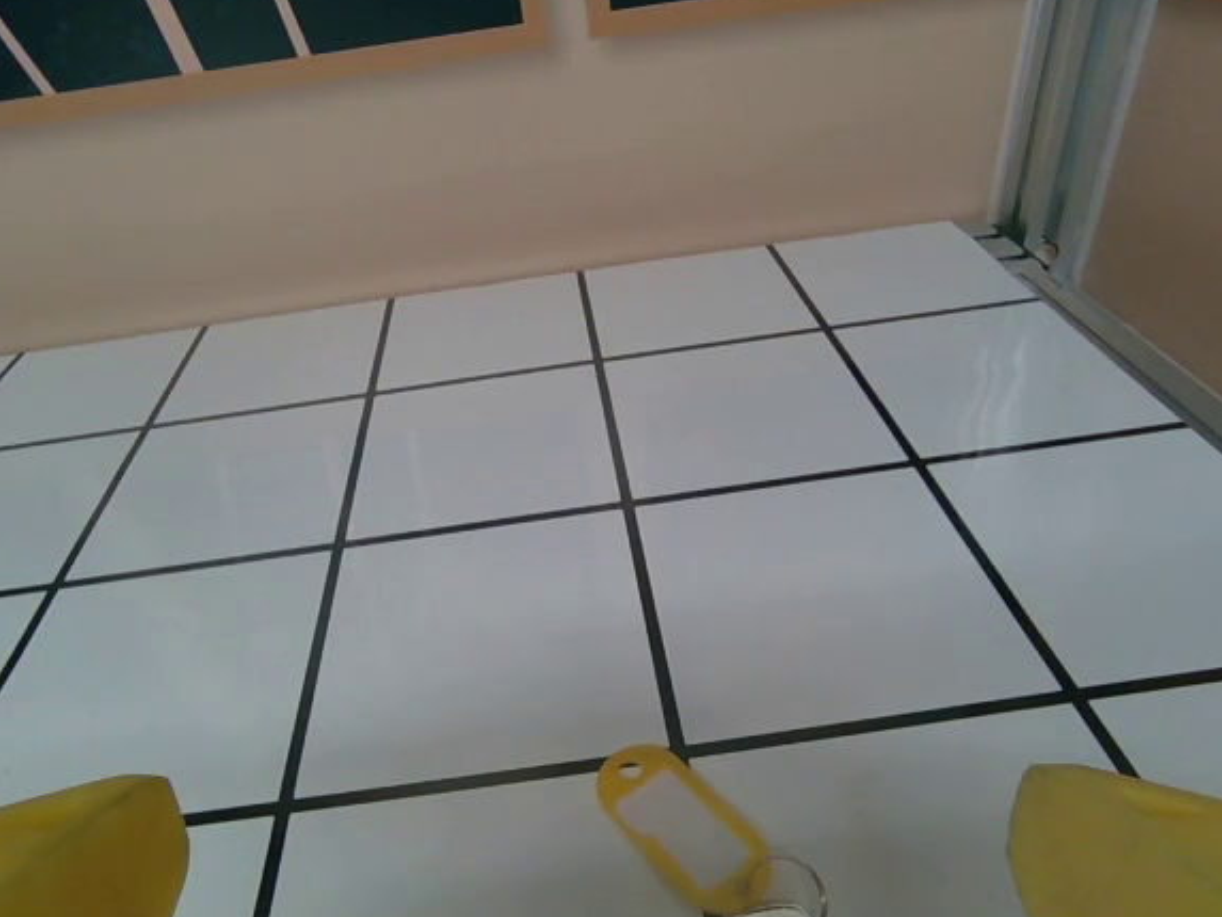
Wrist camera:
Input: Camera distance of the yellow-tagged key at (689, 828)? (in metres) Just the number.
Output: 0.192
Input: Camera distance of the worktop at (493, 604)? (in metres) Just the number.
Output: 0.257
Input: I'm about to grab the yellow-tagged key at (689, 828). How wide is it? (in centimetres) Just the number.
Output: 2.2
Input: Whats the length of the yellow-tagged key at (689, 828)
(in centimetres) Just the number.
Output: 4.8
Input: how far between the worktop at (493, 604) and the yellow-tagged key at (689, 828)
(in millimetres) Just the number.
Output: 93
